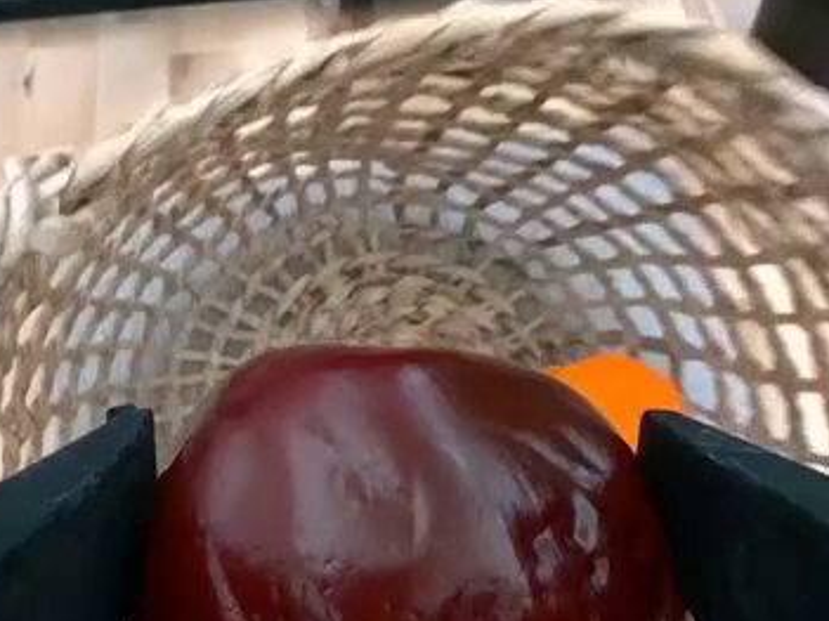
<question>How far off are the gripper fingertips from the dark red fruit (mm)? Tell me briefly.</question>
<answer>The dark red fruit lies roughly 25 millimetres from the fingertips.</answer>
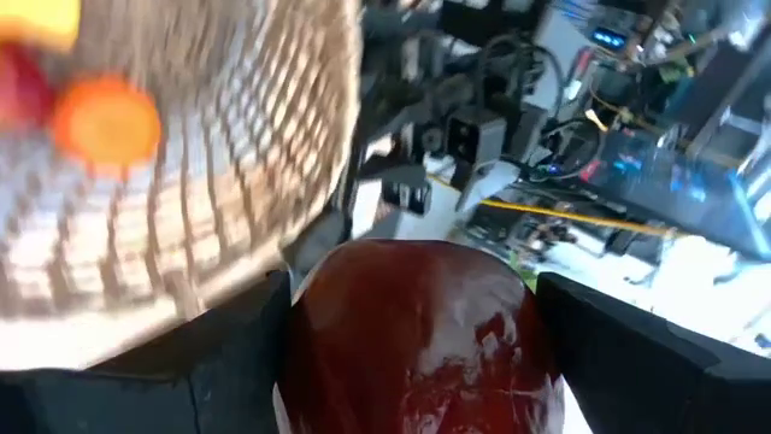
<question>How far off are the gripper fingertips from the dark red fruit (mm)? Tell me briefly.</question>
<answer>The dark red fruit lies roughly 28 millimetres from the fingertips.</answer>
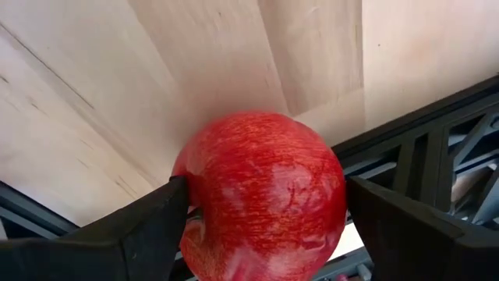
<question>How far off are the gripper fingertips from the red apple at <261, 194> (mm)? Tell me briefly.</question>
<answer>The red apple at <261, 194> lies roughly 24 millimetres from the fingertips.</answer>
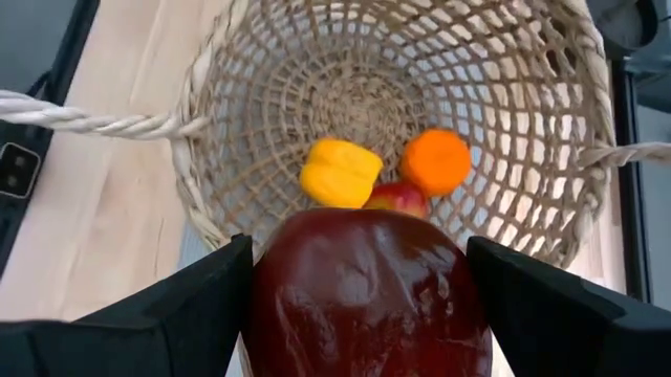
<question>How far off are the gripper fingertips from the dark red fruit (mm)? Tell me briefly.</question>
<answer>The dark red fruit lies roughly 27 millimetres from the fingertips.</answer>
